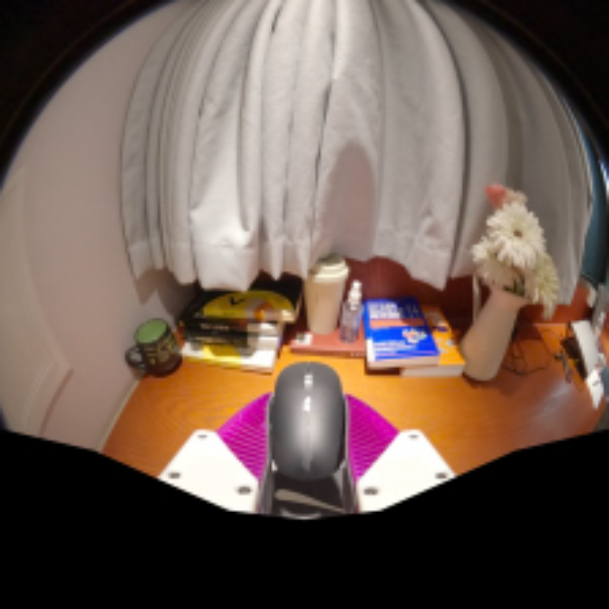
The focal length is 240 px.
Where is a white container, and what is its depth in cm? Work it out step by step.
Location: (324, 286)
Edge pixels: (306, 290), (341, 297)
Size in the image = sqrt((341 - 306)^2 + (297 - 290)^2) = 36 px
Physical size ≈ 7.1 cm
Depth = focal length * physical size / size in the image = 240 * 7.1 / 36 = 47.3 cm
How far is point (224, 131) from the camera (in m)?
0.277
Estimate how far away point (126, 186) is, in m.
0.308
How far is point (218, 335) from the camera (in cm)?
48.0
